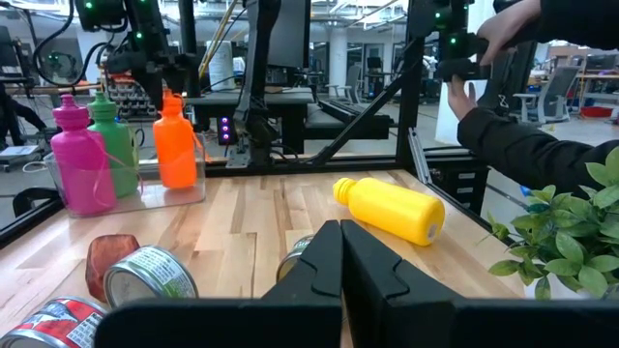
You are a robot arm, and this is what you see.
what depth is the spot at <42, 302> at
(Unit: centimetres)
34.3 cm
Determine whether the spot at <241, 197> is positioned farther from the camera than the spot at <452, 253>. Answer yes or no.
Yes
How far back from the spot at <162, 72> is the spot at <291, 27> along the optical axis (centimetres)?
40.7 cm
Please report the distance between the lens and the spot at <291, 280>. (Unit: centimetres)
6.5 cm
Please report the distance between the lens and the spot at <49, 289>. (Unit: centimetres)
36.2 cm
